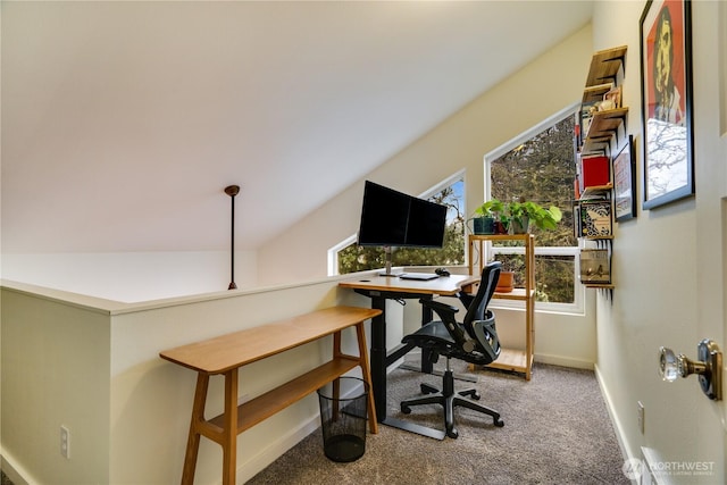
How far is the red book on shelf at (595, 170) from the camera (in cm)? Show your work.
Edge pixels: (595, 155), (595, 187)
Real size: about 19.4 cm
Size in pixels = 187 - 155 = 32 px
Focal length: about 350 px
Distance = focal length * real size / size in pixels = 350 * 19.4 / 32 = 212.2 cm
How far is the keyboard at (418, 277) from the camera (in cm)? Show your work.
Edge pixels: (399, 276), (438, 278)
Real size: about 29.7 cm
Size in pixels = sqrt((438 - 399)^2 + (278 - 276)^2) = 39 px
Distance = focal length * real size / size in pixels = 350 * 29.7 / 39 = 266.5 cm
